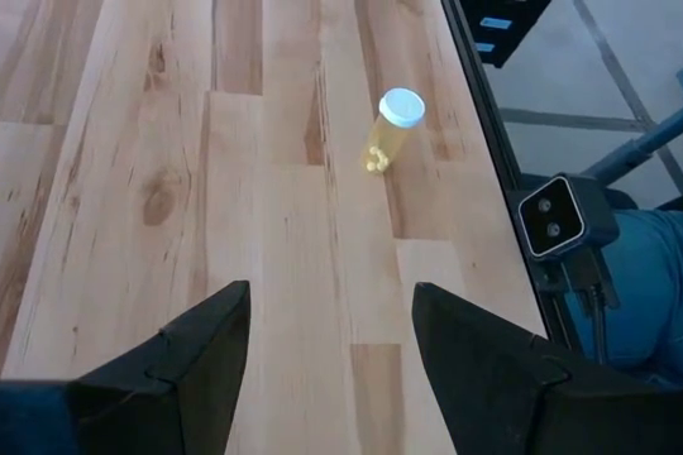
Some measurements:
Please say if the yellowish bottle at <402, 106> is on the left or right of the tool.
Hmm, right.
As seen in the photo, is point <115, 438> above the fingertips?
No.
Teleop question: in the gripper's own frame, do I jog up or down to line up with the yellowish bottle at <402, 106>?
Move up.
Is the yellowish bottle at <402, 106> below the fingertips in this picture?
No.
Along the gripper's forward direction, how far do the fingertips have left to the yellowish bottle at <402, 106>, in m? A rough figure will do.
Still 0.17m.
